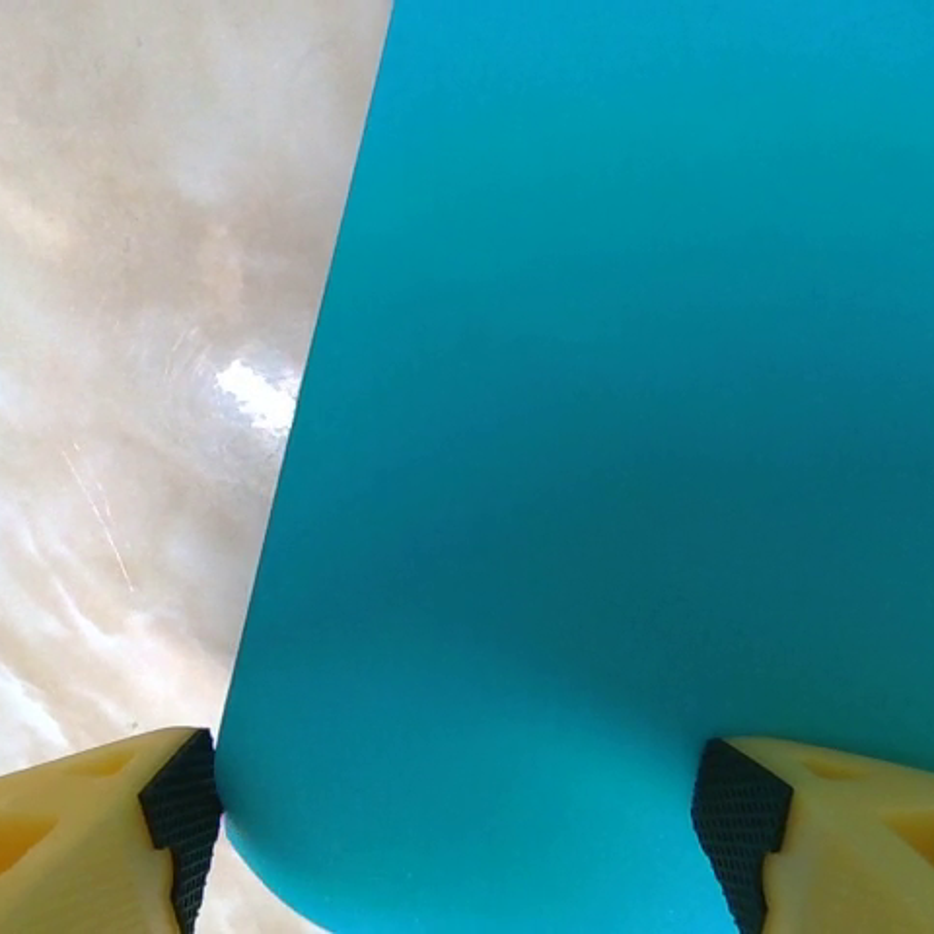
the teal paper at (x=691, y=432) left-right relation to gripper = right
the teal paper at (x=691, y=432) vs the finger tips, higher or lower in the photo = higher
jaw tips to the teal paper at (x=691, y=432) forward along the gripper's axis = 0.006 meters
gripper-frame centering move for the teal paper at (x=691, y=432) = 0.023 meters to the right, 0.041 meters up
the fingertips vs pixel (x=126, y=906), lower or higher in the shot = higher
